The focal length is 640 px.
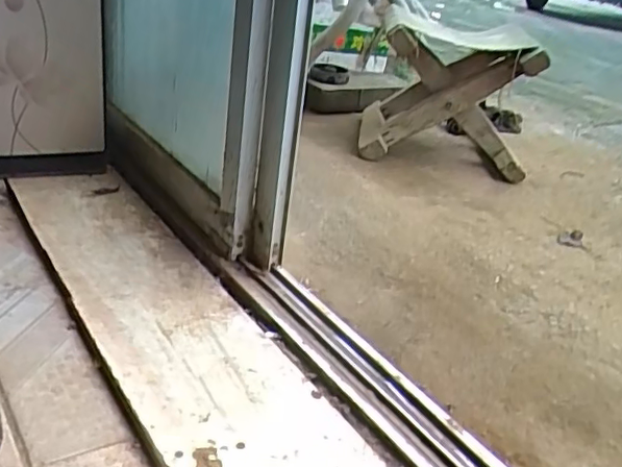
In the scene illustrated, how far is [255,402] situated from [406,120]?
61.9 centimetres

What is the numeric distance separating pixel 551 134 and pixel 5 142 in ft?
3.702

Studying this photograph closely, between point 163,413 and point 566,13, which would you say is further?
point 566,13

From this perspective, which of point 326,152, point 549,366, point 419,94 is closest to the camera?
point 549,366

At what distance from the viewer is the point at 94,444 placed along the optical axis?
0.592 metres

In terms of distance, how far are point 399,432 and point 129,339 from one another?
314 millimetres

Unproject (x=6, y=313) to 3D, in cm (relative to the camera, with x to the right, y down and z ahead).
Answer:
(-35.6, 9.3, 74.4)

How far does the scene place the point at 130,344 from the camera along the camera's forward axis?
0.708 m

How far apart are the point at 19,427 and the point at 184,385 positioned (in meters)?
0.158

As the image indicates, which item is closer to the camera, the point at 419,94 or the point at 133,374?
the point at 133,374

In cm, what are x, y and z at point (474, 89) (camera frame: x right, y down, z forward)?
(27.2, -24.0, 105.5)

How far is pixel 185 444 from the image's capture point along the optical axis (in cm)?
58.9

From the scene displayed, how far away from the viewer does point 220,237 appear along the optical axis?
861 millimetres

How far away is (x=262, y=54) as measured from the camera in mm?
767

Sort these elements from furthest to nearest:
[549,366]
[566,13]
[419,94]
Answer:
[566,13], [419,94], [549,366]

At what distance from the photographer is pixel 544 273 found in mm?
830

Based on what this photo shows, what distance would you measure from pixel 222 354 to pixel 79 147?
47.6cm

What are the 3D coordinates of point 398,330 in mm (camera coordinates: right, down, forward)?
(107, 119, 777)

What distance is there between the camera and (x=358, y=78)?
137.6cm

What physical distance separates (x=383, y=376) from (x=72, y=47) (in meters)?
0.995

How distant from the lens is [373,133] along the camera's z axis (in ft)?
3.731

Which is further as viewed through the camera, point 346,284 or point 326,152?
point 326,152

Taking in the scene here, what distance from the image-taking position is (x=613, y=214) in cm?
105.6
